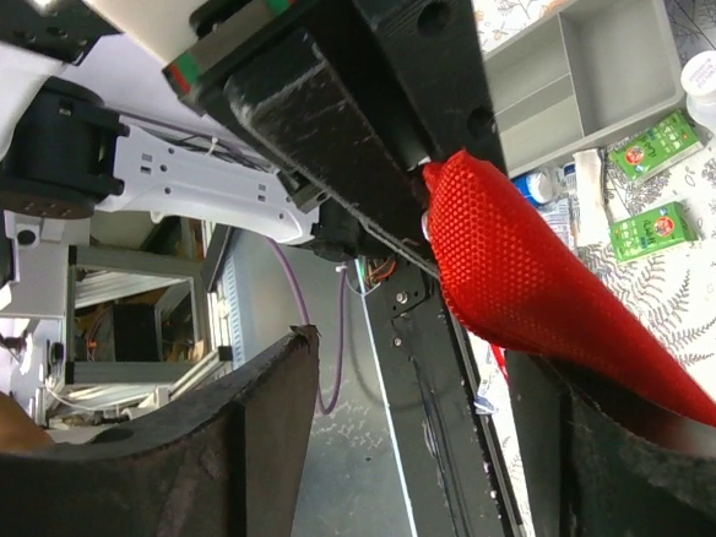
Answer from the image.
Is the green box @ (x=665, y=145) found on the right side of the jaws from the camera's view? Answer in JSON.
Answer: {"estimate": true}
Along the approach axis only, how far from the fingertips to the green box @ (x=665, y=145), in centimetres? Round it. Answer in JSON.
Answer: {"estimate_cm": 27}
